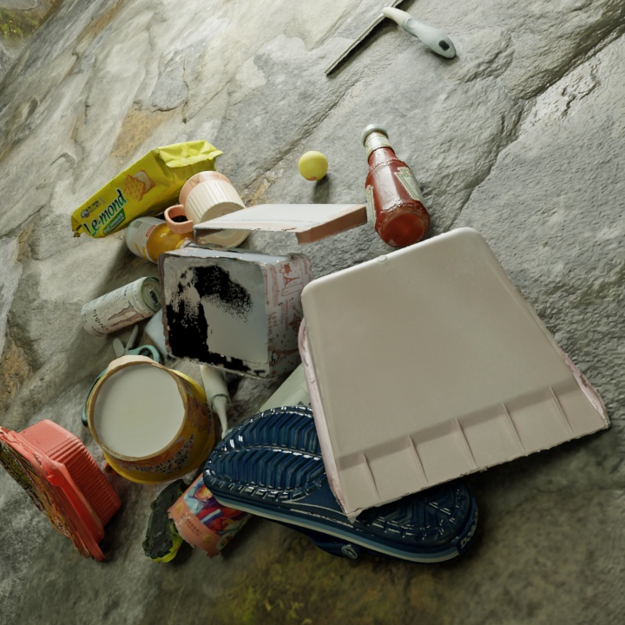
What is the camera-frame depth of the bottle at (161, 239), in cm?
122.3
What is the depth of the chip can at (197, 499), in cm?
80.4
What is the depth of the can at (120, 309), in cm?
121.1
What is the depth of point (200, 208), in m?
1.112
